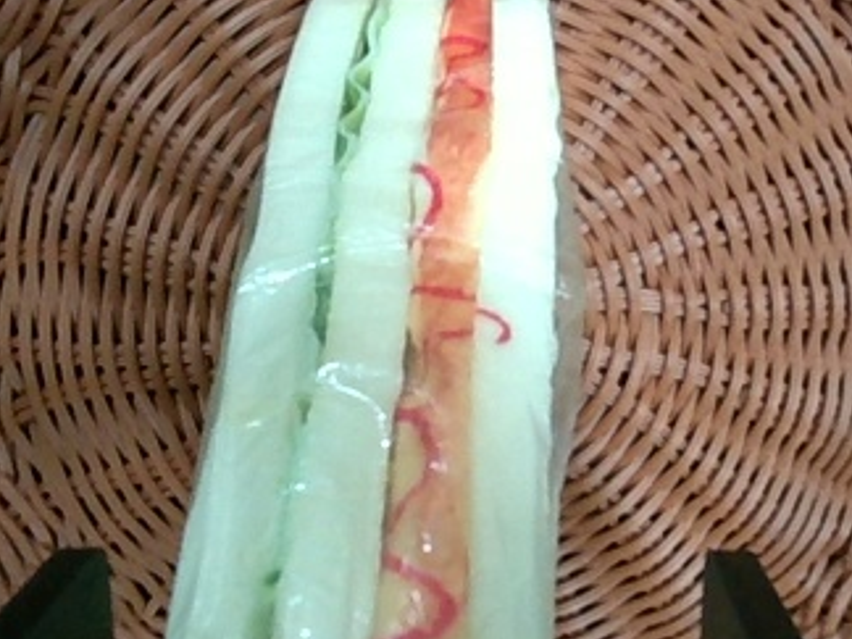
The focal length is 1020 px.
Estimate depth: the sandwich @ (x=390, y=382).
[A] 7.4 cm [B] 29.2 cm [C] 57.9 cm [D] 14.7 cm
D
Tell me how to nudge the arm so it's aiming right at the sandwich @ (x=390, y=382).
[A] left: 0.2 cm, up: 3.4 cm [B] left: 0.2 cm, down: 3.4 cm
A
